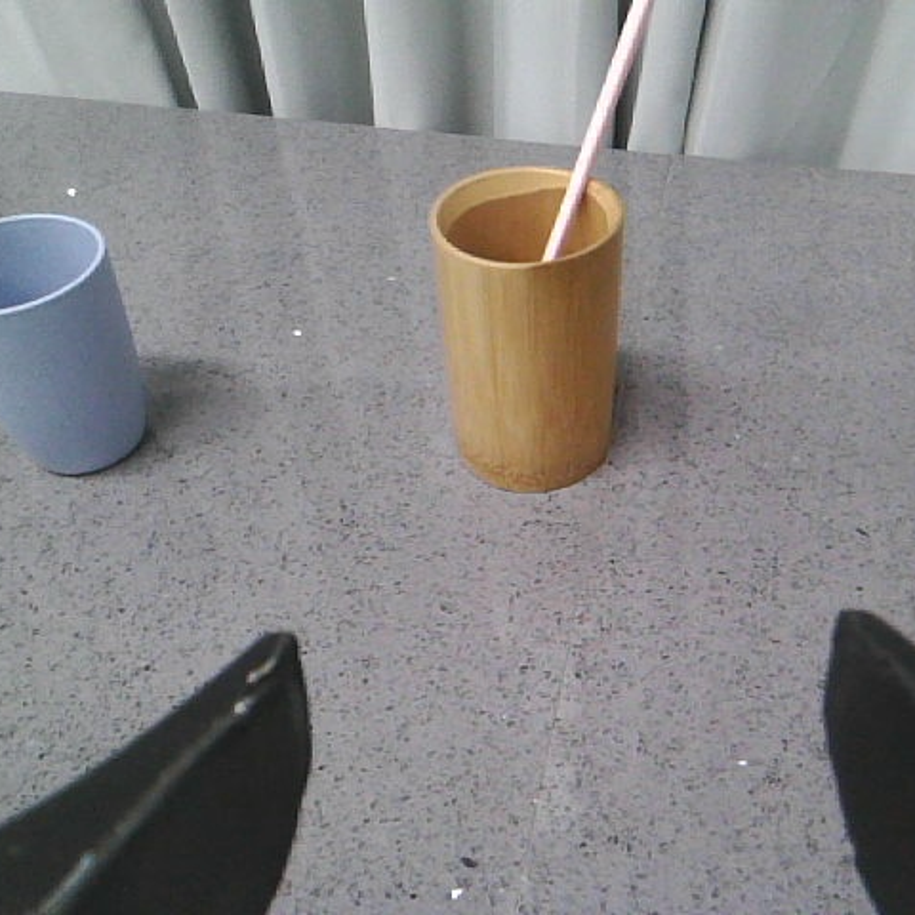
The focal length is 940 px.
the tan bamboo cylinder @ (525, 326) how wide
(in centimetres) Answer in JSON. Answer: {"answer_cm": 7.6}
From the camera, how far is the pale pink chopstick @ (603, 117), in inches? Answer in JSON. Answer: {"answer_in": 15.8}
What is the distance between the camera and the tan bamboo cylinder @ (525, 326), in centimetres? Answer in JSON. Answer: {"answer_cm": 37.7}
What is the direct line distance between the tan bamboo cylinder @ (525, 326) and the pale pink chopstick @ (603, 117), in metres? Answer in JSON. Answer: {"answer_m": 0.100}
